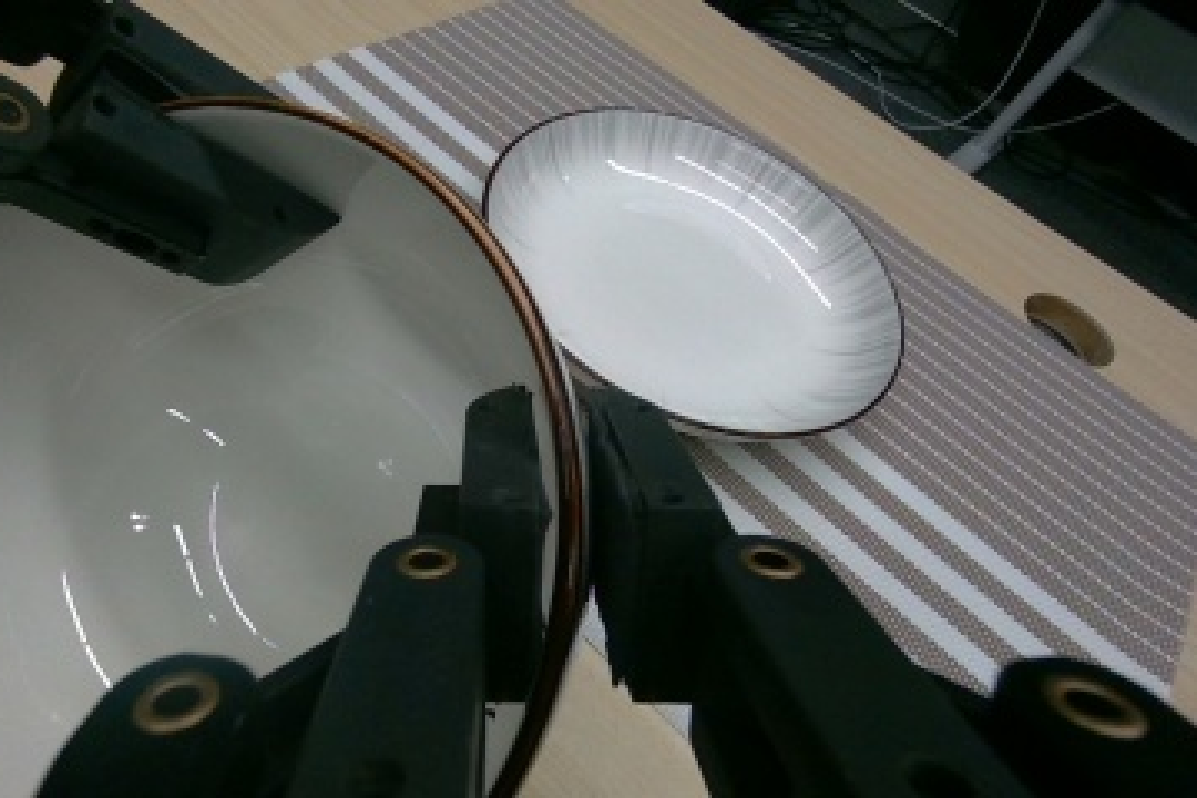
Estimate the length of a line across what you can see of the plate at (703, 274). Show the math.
Actual size ≈ 17.9 cm
Edge pixels: (492, 173), (893, 374)
Size in pixels = √((893 - 492)² + (374 - 173)²) = 449 px
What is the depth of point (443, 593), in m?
0.062
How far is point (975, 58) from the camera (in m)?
1.822
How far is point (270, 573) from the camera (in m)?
0.134
